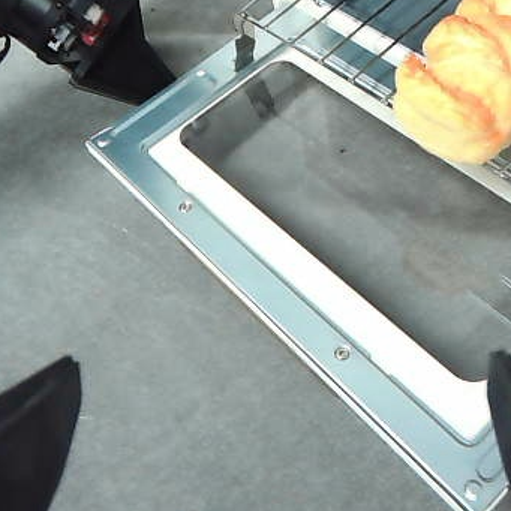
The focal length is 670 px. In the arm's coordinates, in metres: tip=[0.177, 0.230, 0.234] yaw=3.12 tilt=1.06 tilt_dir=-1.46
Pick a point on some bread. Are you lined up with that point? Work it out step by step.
Bread: at (498, 59)
Spot straight below the gripper: below the picture
Gap right in the picture: about 0.071 m
Gap up in the picture: about 0.171 m
Picture right, in the arm's axes = (cos(yaw), sin(yaw)) = (cos(3.12), sin(3.12)) = (-1.000, 0.022)
Picture up, in the arm's axes = (-sin(yaw), cos(yaw)) = (-0.022, -1.000)
Move = gap right * picture right + gap up * picture up = 0.071 * (-1.000, 0.022) + 0.171 * (-0.022, -1.000) = (-0.075, -0.169) m
Goal = tip + move = (0.177, 0.230) + (-0.075, -0.169) = (0.102, 0.061) m
Distance to move = sqrt((-0.075)^2 + (-0.169)^2) = 0.185 m
Lined up (within 0.02 m)? 0.185 >= 0.02, so no
